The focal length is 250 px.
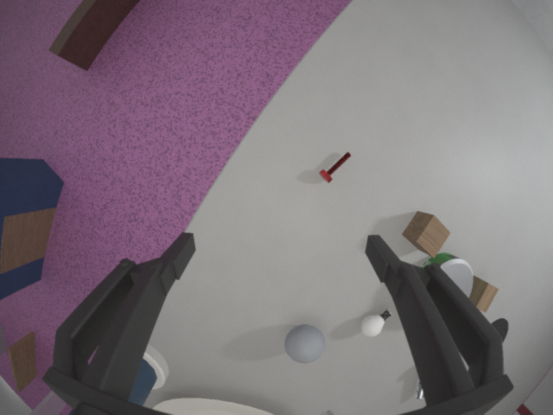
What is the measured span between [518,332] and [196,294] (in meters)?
0.612

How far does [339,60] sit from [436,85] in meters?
0.129

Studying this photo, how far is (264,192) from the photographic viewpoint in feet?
0.810

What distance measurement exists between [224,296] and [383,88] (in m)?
0.293

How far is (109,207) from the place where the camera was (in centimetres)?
102.4

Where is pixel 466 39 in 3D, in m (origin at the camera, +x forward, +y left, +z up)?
(0.221, -0.276, 0.245)

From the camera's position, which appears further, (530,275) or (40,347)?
(40,347)

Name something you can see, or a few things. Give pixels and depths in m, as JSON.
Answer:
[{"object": "ball", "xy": [304, 343], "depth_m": 0.224}, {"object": "bolt", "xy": [333, 168], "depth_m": 0.235}, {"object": "block", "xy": [426, 233], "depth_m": 0.219}, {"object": "bulb", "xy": [374, 323], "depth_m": 0.242}]

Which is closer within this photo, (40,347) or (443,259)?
(443,259)

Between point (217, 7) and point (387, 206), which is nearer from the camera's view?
point (387, 206)

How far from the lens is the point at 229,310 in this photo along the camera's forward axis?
0.262 metres

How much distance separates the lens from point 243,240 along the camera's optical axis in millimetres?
252

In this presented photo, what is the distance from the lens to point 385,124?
23.9 centimetres

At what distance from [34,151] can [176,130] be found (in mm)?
1074

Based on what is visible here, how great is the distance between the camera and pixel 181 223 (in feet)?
3.389

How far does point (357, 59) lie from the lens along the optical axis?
0.754ft

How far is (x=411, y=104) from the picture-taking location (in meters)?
0.236

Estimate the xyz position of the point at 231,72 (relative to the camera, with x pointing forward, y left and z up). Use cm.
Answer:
(95.7, 19.9, 59.4)
